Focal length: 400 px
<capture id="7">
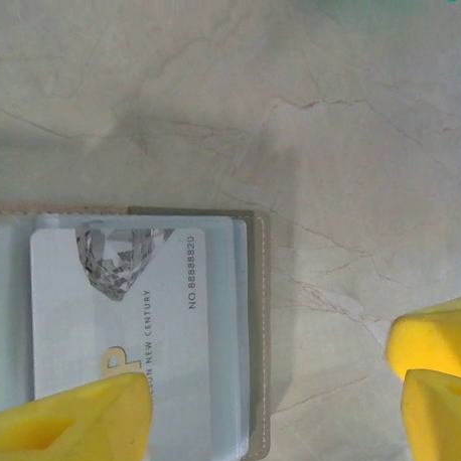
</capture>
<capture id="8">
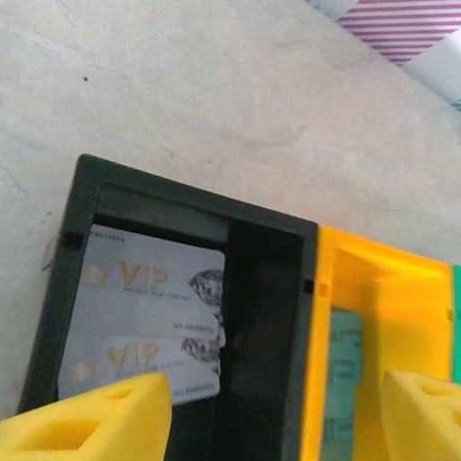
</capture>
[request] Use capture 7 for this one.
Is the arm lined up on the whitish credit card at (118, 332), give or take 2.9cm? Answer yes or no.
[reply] no
